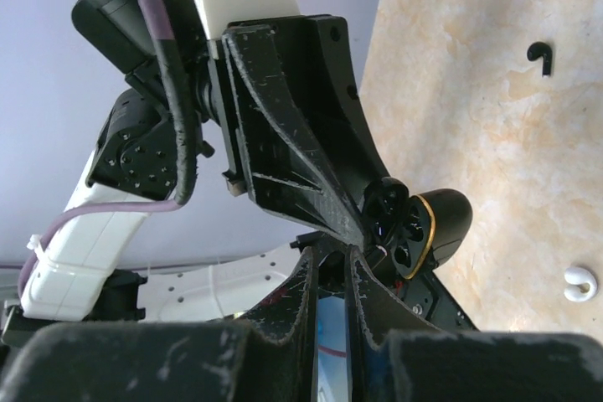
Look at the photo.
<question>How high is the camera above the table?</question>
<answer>29.0 centimeters</answer>
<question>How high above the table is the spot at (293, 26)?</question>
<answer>23.3 centimeters</answer>
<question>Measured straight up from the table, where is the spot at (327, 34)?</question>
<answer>21.6 centimeters</answer>
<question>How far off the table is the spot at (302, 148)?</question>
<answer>23.6 centimeters</answer>
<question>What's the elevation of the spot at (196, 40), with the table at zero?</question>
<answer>27.9 centimeters</answer>
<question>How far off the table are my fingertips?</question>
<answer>23.4 centimeters</answer>
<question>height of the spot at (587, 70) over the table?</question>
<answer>0.0 centimeters</answer>
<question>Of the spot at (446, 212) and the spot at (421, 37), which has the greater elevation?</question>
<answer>the spot at (446, 212)</answer>
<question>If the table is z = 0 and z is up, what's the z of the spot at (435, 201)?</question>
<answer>18.7 centimeters</answer>
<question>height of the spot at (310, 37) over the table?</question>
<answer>22.3 centimeters</answer>
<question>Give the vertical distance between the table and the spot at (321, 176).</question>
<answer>22.7 centimeters</answer>
